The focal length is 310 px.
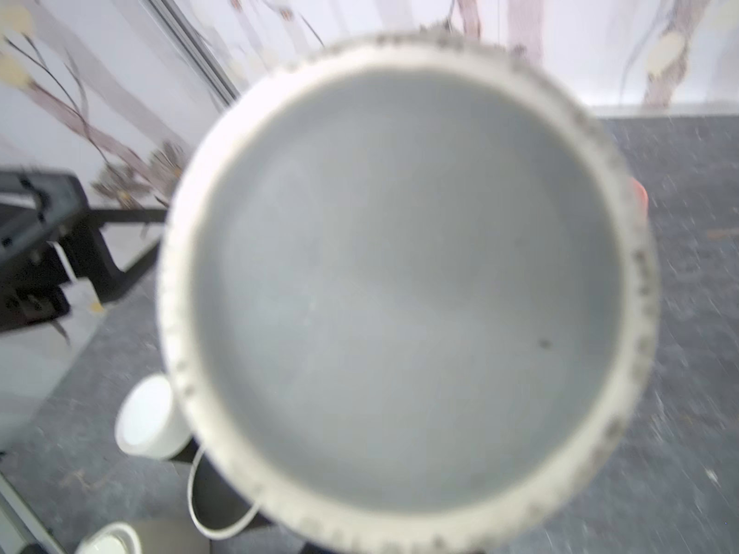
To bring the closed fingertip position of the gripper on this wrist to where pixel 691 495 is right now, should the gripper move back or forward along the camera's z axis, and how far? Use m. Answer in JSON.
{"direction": "forward", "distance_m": 0.132}

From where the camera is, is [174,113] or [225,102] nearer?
[174,113]

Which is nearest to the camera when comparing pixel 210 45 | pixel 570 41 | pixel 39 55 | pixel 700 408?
pixel 700 408

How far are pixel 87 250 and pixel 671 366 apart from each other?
0.480m

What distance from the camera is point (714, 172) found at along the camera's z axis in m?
0.322

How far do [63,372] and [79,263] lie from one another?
50.4 centimetres

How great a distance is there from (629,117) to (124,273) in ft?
1.938

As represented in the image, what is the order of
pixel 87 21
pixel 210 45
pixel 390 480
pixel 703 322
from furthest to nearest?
pixel 210 45 > pixel 87 21 > pixel 703 322 > pixel 390 480

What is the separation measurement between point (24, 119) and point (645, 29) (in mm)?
877

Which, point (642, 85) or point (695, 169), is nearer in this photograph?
point (695, 169)

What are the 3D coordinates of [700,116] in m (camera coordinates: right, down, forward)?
(0.424, -0.193, 0.360)

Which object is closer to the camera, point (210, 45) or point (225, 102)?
point (210, 45)

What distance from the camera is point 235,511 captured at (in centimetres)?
25.8

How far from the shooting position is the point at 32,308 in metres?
0.203

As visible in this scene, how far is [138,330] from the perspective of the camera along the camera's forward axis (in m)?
0.550

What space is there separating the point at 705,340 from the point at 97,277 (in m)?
0.502

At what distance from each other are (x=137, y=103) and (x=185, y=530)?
2.172 feet

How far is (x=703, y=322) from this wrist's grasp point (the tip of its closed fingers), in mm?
352

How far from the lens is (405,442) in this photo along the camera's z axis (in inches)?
3.06

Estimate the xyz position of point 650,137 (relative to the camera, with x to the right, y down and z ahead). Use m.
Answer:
(0.363, -0.168, 0.369)

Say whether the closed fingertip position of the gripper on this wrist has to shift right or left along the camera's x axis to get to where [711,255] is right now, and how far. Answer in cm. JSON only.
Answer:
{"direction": "right", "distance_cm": 34.1}

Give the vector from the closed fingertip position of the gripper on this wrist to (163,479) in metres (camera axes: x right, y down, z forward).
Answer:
(-0.253, 0.181, 0.311)

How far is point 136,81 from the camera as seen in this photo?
0.608m

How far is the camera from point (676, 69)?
14.51 inches

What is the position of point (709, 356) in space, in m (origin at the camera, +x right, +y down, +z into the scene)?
(0.305, 0.067, 0.257)

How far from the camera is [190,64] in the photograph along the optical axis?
2.213ft

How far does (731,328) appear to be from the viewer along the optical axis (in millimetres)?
259
